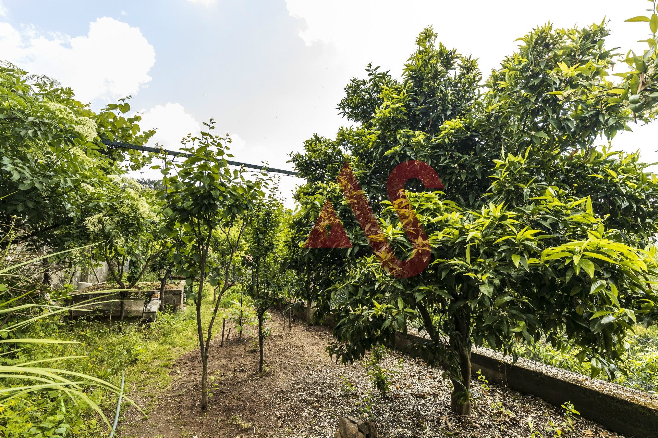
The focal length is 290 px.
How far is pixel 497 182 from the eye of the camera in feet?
6.93

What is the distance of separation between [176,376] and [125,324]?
7.42 ft

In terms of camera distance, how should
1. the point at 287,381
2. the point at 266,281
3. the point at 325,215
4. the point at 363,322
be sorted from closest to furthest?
the point at 363,322, the point at 325,215, the point at 287,381, the point at 266,281

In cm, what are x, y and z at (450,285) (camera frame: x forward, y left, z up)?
(194, -83, -46)

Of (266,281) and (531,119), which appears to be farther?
(266,281)

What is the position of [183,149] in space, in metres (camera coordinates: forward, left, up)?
(3.01, 1.53, 0.74)

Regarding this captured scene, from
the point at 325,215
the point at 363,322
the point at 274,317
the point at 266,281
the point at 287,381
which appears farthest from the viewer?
the point at 274,317

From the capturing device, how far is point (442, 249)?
1996 mm

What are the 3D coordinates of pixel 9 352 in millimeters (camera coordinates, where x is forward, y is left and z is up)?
(885, 990, -416)

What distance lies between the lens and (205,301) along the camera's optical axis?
9469mm

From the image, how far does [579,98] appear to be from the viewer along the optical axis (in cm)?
202

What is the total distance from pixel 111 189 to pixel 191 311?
5.02 metres

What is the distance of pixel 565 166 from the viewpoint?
7.79 feet

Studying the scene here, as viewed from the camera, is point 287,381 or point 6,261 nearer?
point 6,261

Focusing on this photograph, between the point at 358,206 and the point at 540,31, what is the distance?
2033 mm

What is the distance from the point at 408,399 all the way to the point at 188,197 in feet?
10.9

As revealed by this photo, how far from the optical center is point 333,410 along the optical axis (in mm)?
3086

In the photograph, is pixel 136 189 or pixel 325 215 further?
pixel 136 189

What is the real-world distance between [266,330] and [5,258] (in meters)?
3.13

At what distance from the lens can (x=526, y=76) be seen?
7.31 ft

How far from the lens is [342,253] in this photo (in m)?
2.86

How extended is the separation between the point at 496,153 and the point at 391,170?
0.97 meters

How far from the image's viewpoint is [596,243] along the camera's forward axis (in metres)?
1.36
